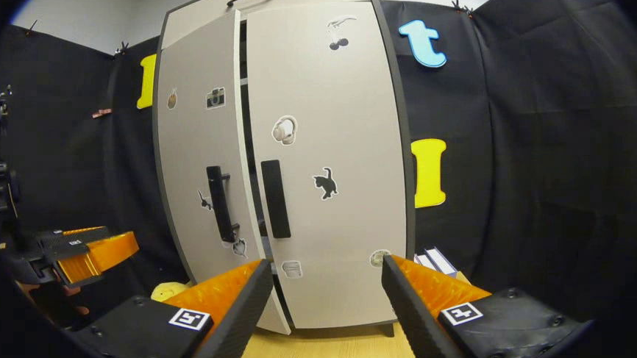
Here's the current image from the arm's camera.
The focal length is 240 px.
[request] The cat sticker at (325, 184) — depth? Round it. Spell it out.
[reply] Thirty-nine centimetres
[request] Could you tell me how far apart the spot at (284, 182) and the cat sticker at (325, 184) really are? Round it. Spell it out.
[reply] Seven centimetres
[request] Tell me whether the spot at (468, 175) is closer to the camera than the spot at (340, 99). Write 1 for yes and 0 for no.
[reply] 0
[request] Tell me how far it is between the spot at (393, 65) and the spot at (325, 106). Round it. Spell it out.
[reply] Fifteen centimetres
